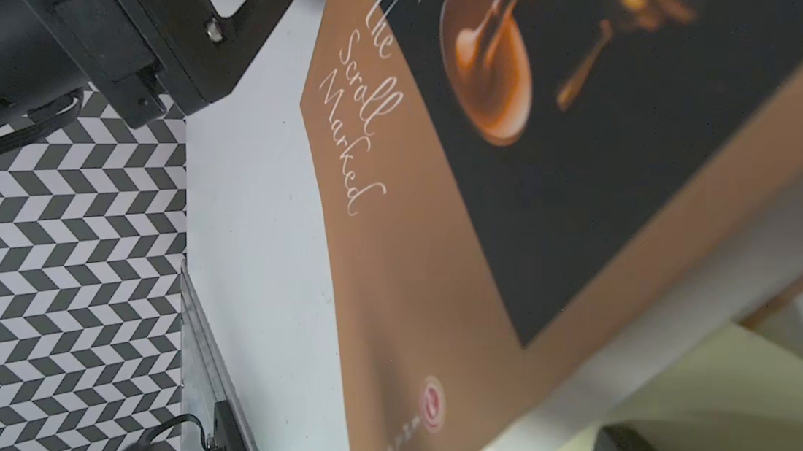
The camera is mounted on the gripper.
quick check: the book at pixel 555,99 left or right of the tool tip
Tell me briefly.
Right, no doubt.
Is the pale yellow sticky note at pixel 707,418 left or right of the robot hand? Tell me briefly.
Right, judging by the image.
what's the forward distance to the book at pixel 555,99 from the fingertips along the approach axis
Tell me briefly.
Roughly 6 mm.
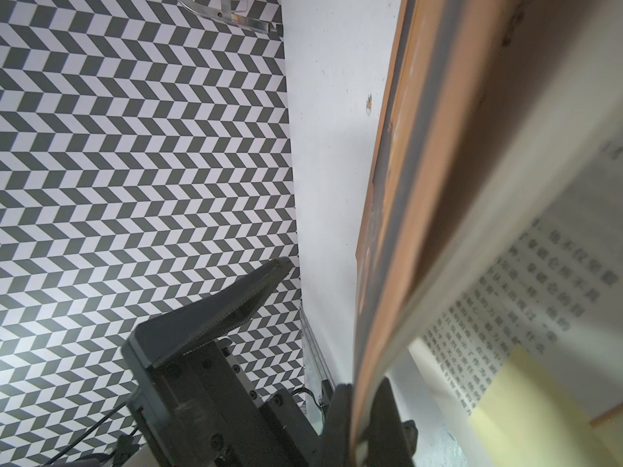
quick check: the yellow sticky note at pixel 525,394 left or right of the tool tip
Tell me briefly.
Right, no doubt.
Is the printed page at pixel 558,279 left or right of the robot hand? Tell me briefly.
Right, judging by the image.
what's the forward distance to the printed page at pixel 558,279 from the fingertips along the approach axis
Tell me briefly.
Roughly 9 mm.
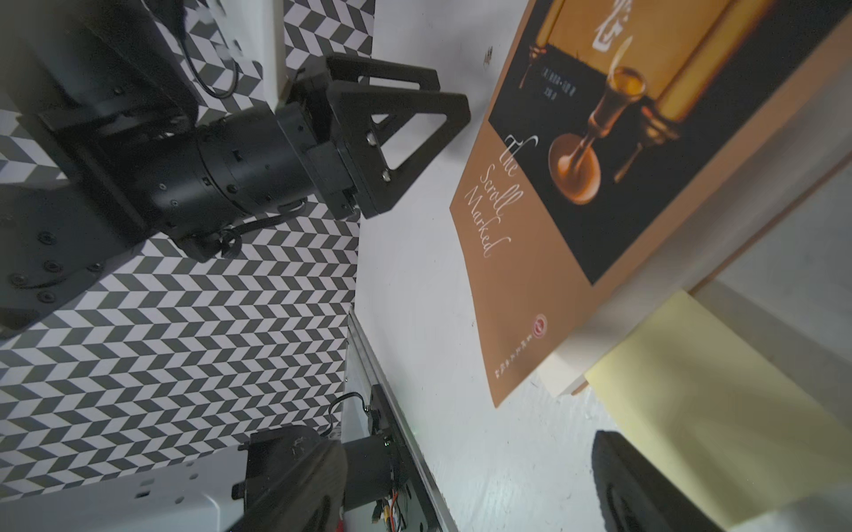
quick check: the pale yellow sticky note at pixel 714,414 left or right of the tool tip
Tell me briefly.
Right, no doubt.
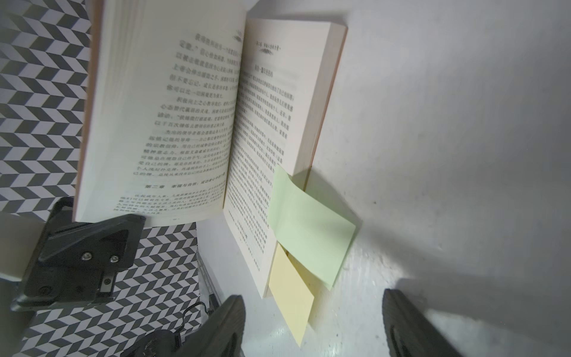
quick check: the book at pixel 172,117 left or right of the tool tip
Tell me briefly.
Left, no doubt.
